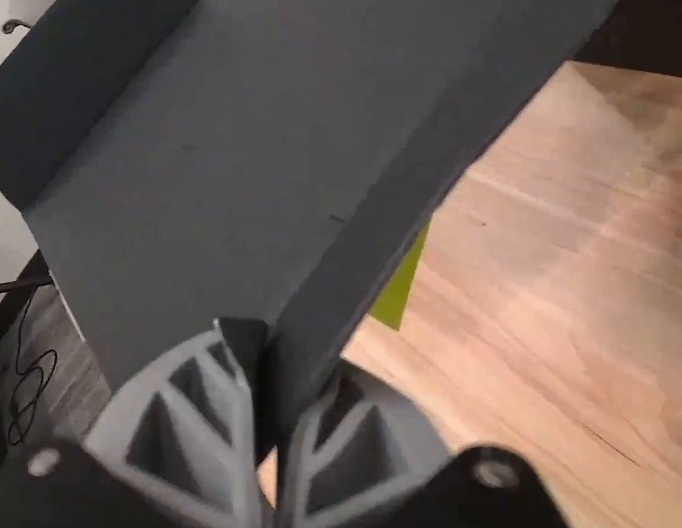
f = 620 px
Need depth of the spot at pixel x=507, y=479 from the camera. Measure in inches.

~3.2 inches

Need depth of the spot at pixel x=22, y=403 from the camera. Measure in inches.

~92.7 inches

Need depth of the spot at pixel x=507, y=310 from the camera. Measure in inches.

~17.7 inches

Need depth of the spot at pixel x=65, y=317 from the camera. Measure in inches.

~96.5 inches

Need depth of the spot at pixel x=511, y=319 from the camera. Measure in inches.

~17.5 inches

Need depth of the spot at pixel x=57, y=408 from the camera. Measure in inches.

~85.8 inches

